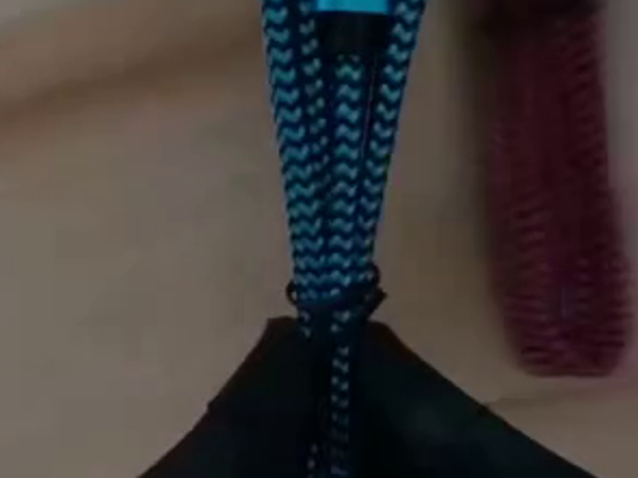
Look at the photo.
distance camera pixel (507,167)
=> Depth: 12.9 cm.
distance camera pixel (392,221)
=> Depth: 13.5 cm.
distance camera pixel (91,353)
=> Depth: 14.0 cm.
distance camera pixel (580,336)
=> Depth: 13.2 cm.
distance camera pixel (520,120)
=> Depth: 12.6 cm.
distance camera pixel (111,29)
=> Depth: 12.9 cm.
